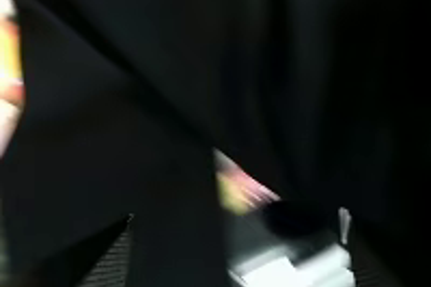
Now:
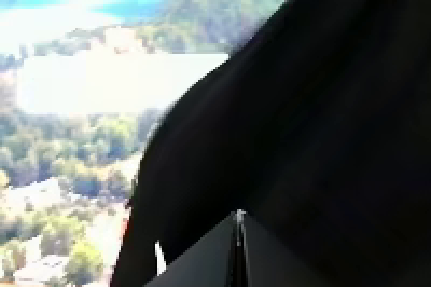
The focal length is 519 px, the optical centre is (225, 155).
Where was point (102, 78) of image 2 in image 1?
out of view
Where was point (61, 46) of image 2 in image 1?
out of view
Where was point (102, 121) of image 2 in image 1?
out of view
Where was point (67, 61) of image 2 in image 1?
out of view
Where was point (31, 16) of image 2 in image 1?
out of view
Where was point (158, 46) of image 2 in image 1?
out of view
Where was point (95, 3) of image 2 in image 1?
out of view
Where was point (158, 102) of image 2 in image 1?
out of view
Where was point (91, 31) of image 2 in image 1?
out of view
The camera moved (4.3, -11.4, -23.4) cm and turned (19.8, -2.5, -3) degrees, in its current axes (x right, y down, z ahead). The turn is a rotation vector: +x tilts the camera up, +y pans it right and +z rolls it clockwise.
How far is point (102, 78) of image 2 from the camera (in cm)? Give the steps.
Same point in image 1: out of view, so can't triangulate
Estimated depth ≈ 55.3 cm
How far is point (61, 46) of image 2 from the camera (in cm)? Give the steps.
Same point in image 1: out of view, so can't triangulate
Estimated depth ≈ 54.1 cm
